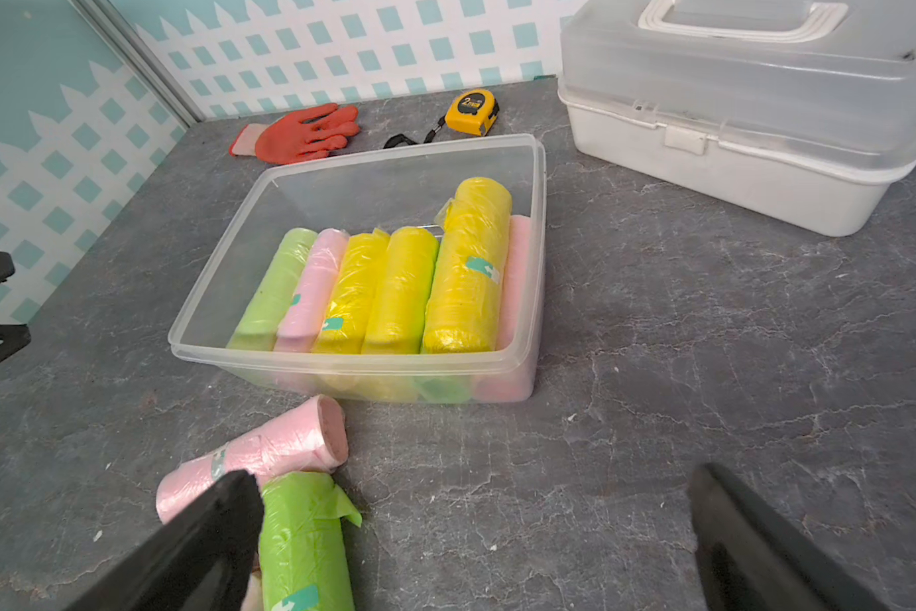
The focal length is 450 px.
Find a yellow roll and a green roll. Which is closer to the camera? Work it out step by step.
Yellow roll: pixel (464, 306), depth ~ 29.4 cm
Green roll: pixel (309, 610), depth ~ 26.1 cm
Compare the depths: 26.1 < 29.4
Closer: green roll
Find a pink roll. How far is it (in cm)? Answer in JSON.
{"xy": [301, 441], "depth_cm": 32.7}
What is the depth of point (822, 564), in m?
0.067
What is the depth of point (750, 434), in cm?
28.8
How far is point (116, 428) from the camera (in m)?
0.446
